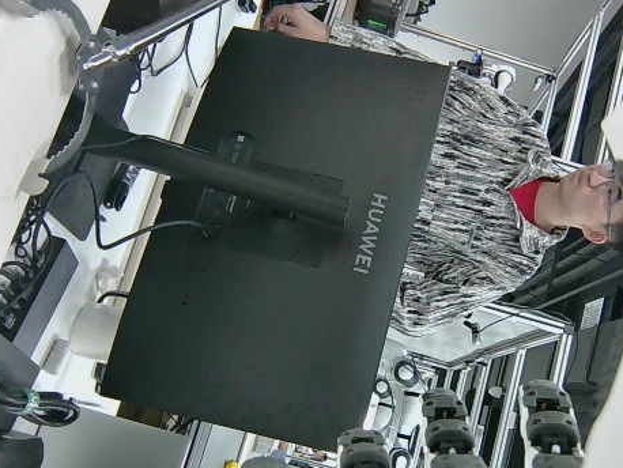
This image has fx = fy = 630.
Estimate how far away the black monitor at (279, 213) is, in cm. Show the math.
Real size ≈ 51.5 cm
Opposite edges: (227, 425), (322, 43)
Apparent size = √((322 − 227)² + (425 − 43)²) = 394 px
Distance = focal length × real size ÷ apparent size = 630 × 51.5 ÷ 394 = 82.3 cm
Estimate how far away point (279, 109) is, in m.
0.827
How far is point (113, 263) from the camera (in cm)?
95.6
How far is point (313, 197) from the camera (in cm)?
71.6
